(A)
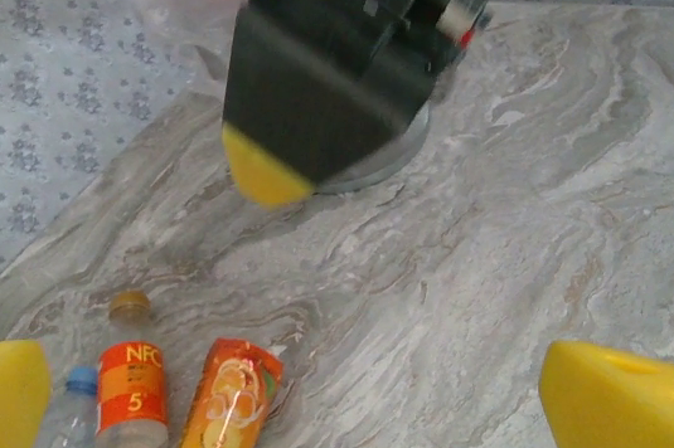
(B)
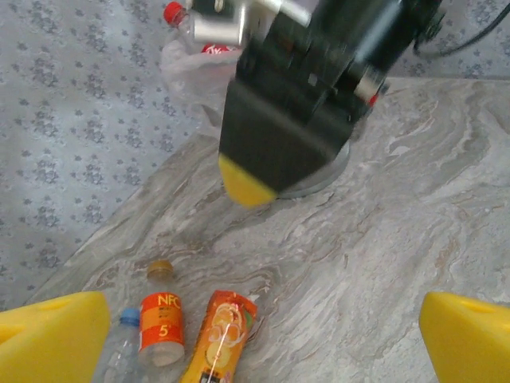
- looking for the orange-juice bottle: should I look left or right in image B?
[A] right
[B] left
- B
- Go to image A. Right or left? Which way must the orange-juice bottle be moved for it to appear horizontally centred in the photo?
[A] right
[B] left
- A
